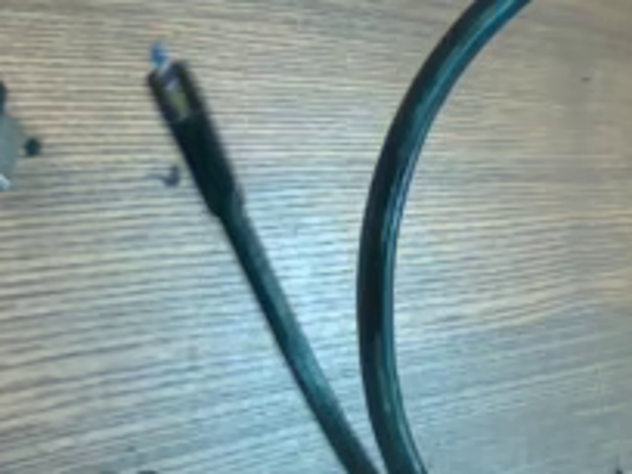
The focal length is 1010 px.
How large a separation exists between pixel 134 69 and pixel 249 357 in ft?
0.28

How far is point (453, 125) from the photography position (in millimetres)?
343

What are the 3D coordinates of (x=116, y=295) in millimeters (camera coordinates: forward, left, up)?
(260, 50, -14)

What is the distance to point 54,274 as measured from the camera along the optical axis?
0.25 metres

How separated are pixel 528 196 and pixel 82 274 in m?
0.18

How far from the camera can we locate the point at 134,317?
263 millimetres

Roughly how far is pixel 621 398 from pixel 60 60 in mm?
261

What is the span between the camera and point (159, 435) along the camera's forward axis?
266mm

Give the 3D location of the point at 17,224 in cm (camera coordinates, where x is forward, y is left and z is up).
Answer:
(24.4, 7.0, 0.3)

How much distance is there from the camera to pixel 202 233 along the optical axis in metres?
0.28

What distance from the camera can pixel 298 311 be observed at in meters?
0.30

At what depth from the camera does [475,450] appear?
1.123 feet

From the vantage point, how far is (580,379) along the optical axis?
0.38m

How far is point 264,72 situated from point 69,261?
81 millimetres

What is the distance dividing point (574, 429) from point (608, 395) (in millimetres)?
25

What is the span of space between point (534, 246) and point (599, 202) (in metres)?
0.05

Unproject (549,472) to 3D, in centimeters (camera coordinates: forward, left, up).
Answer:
(36.8, -8.6, -8.6)

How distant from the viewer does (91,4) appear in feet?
0.85
